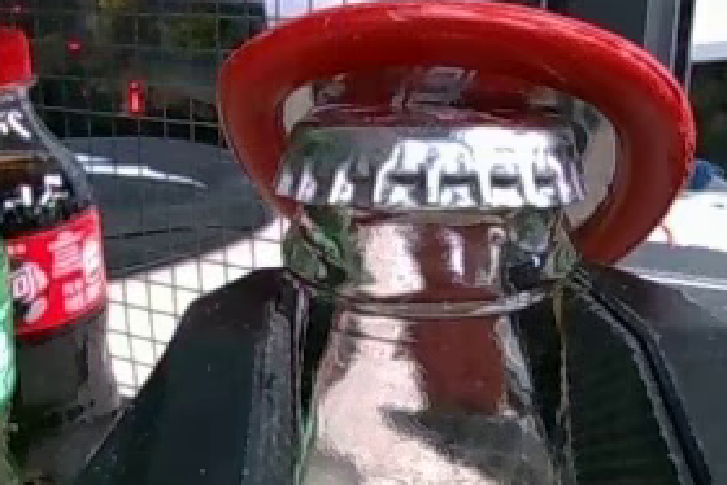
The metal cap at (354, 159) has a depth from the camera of 92 mm.
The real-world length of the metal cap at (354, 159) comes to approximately 27 mm.
